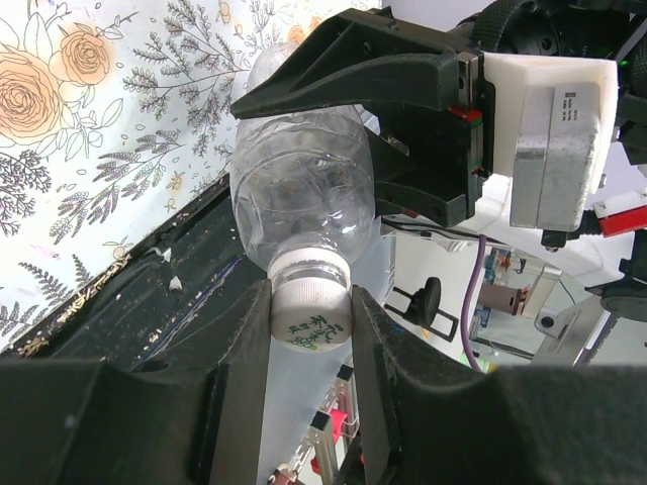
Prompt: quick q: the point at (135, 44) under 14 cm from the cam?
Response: No

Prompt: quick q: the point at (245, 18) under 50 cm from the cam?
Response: Yes

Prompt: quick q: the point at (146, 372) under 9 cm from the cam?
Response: Yes

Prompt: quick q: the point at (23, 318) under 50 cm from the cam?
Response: Yes

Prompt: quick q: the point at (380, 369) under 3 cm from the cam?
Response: No

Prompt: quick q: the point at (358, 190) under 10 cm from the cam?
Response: No

